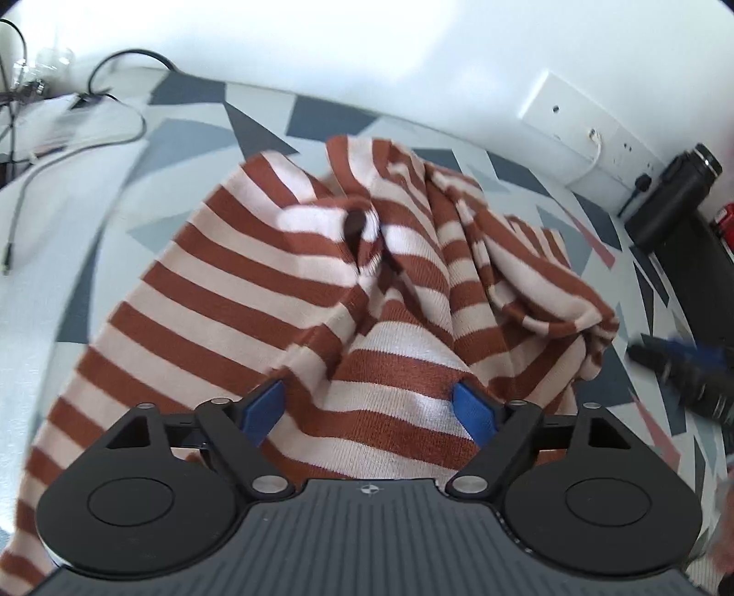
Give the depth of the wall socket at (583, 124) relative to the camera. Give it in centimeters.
approximately 38.8 centimeters
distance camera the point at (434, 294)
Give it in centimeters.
approximately 16.8 centimeters
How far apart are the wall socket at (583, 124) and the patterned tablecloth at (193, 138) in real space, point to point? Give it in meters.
approximately 0.515 meters
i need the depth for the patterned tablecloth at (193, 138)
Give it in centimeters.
approximately 26.3 centimeters
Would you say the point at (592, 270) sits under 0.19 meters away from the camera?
no
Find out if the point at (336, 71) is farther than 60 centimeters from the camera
no
